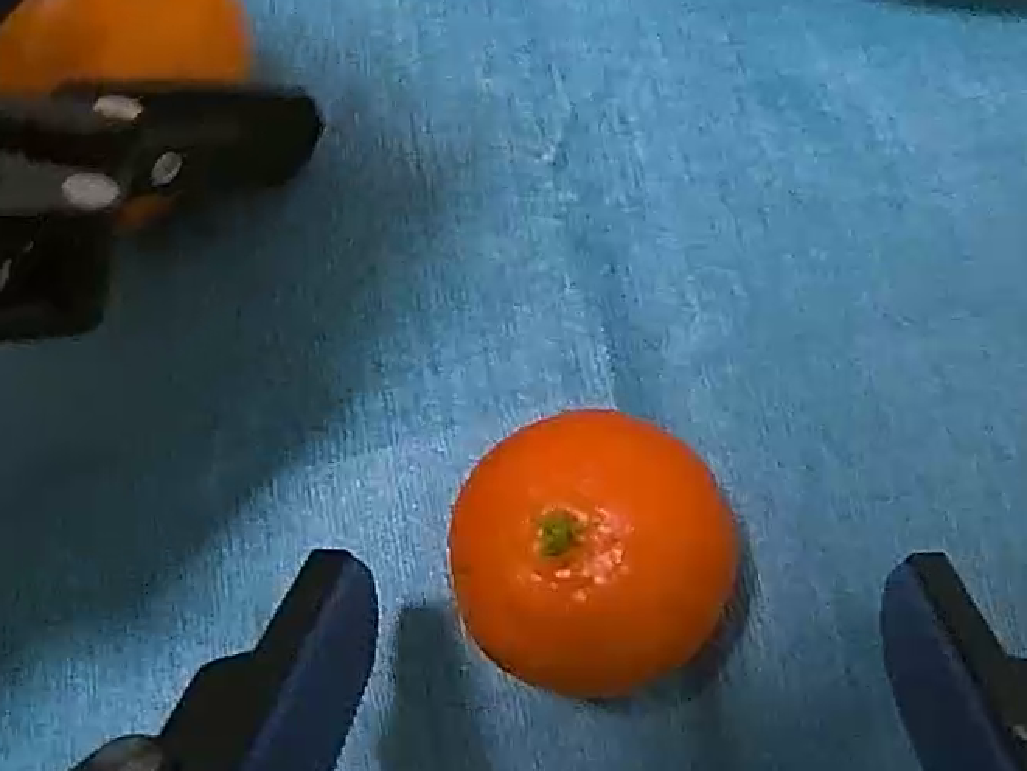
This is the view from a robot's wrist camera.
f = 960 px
Input: What's the orange-coloured fruit seen at [589, 533]'s width in meters? Return JSON.
Output: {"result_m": 0.04}
Input: What distance separates the orange-coloured fruit seen at [589, 533] from the camera in meters? Return JSON.
Output: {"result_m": 0.11}
Input: Looking at this photo, what's the depth of the large orange seen at [132, 8] in meters? Return JSON.
Output: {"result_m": 0.14}
